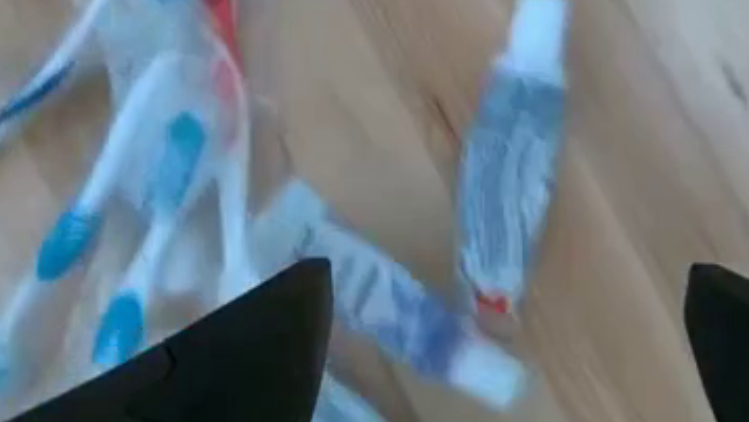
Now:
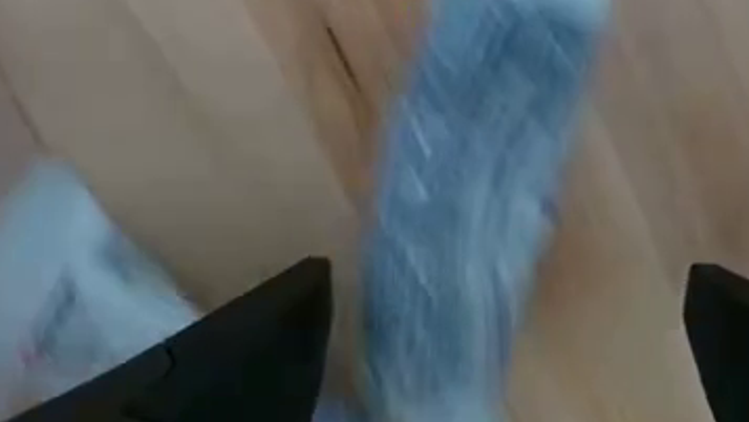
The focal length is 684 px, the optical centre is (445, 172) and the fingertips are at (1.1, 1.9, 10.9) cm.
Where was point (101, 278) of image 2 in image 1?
[324, 225]
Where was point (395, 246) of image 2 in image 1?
[471, 200]
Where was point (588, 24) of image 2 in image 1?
[561, 89]
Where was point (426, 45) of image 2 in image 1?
[484, 102]
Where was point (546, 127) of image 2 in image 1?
[544, 141]
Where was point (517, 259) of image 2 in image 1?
[532, 207]
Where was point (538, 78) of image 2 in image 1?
[538, 117]
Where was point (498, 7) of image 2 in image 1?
[517, 85]
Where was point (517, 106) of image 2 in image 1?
[529, 131]
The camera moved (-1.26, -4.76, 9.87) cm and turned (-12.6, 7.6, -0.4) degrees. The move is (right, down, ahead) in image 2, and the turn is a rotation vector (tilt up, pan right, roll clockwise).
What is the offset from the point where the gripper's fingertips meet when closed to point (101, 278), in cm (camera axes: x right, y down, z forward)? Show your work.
In image 1: (324, 225)
Lens distortion: small
Corrected for the turn = (324, 225) rotated by (12.6, -7.6, 0.4) degrees = (226, 72)
Shift in y = 72 - 278 = -206 px
Pixels from centre = 72 - 172 = -100 px
Depth = (focal length × move down - pixels from centre × move ahead) / shift = (684 × (-4.76) - (-100) × 9.87) / (-206) = (-3255.84 - (-987)) / (-206) = -2268.84 / (-206) = 11.0 cm
Right of the camera = (x - centre x) × depth / focal length = (101 - 445) × 11.0 / 684 = -5.5 cm
Down from the camera = (y - centre y) × depth / focal length = (278 - 172) × 11.0 / 684 = 1.7 cm
From the fingertips = (right, down, depth) - fingertips = (-5.5, 1.7, 11.0) - (1.1, 1.9, 10.9) = (-6.6, -0.2, 0.1) cm
Would the fingertips close on that exact spot? no
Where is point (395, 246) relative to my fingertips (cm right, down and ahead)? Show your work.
In image 1: (471, 200)
Lens distortion: small
Corrected for the turn = (471, 200) rotated by (12.6, -7.6, 0.4) degrees = (380, 48)
Shift in y = 48 - 246 = -198 px
Pixels from centre = 48 - 172 = -124 px
Depth = (focal length × move down - pixels from centre × move ahead) / shift = (684 × (-4.76) - (-124) × 9.87) / (-198) = (-3255.84 - (-1223.88)) / (-198) = -2031.96 / (-198) = 10.3 cm
Right of the camera = (x - centre x) × depth / focal length = (395 - 445) × 10.3 / 684 = -0.8 cm
Down from the camera = (y - centre y) × depth / focal length = (246 - 172) × 10.3 / 684 = 1.1 cm
From the fingertips = (right, down, depth) - fingertips = (-0.8, 1.1, 10.3) - (1.1, 1.9, 10.9) = (-1.9, -0.8, -0.6) cm
Would the fingertips close on that exact spot? yes
